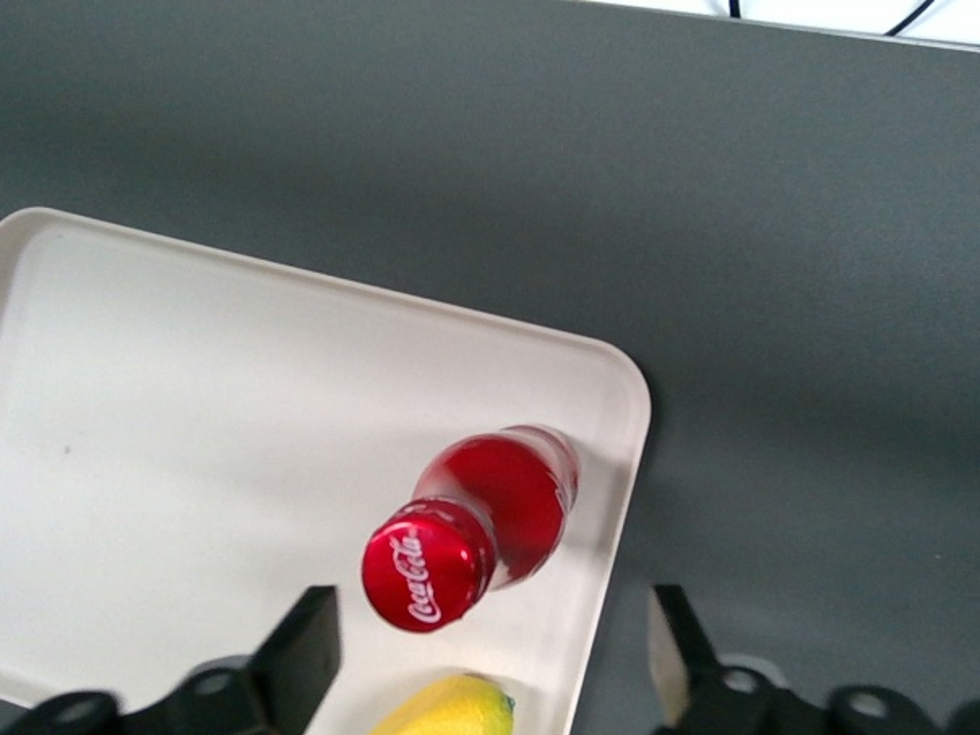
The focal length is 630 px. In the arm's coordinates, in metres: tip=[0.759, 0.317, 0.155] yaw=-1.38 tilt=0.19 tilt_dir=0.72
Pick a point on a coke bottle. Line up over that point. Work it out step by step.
Coke bottle: at (481, 523)
Where the gripper would land: (501, 579)
Offset right in the image ≈ 0.000 m
Offset up in the image ≈ 0.021 m
Image right, in the arm's axes = (cos(yaw), sin(yaw)) = (cos(-1.38), sin(-1.38)) = (0.190, -0.982)
Image up, in the arm's axes = (-sin(yaw), cos(yaw)) = (0.982, 0.190)
Move = offset right * image right + offset up * image up = 0.000 * (0.190, -0.982) + 0.021 * (0.982, 0.190) = (0.021, 0.004) m
New position = tip + move = (0.759, 0.317) + (0.021, 0.004) = (0.780, 0.321) m
Length of the move = sqrt(0.021^2 + 0.004^2) = 0.021 m
Already lined up (within 0.02 m)? 0.021 >= 0.02, so no
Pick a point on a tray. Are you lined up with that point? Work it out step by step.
Tray: at (218, 414)
Where the gripper would land: (501, 579)
Offset right in the image ≈ -0.174 m
Offset up in the image ≈ 0.051 m
Image right, in the arm's axes = (cos(yaw), sin(yaw)) = (cos(-1.38), sin(-1.38)) = (0.190, -0.982)
Image up, in the arm's axes = (-sin(yaw), cos(yaw)) = (0.982, 0.190)
Move = offset right * image right + offset up * image up = -0.174 * (0.190, -0.982) + 0.051 * (0.982, 0.190) = (0.017, 0.181) m
New position = tip + move = (0.759, 0.317) + (0.017, 0.181) = (0.776, 0.498) m
Length of the move = sqrt(0.017^2 + 0.181^2) = 0.182 m
Lined up (within 0.02 m)? 0.182 >= 0.02, so no
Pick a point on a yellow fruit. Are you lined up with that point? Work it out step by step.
Yellow fruit: at (448, 730)
Where the gripper would land: (501, 579)
Offset right in the image ≈ -0.040 m
Offset up in the image ≈ -0.093 m
Image right, in the arm's axes = (cos(yaw), sin(yaw)) = (cos(-1.38), sin(-1.38)) = (0.190, -0.982)
Image up, in the arm's axes = (-sin(yaw), cos(yaw)) = (0.982, 0.190)
Move = offset right * image right + offset up * image up = -0.040 * (0.190, -0.982) + (-0.093) * (0.982, 0.190) = (-0.099, 0.022) m
New position = tip + move = (0.759, 0.317) + (-0.099, 0.022) = (0.660, 0.339) m
Length of the move = sqrt((-0.099)^2 + 0.022^2) = 0.101 m
Lined up (within 0.02 m)? 0.101 >= 0.02, so no
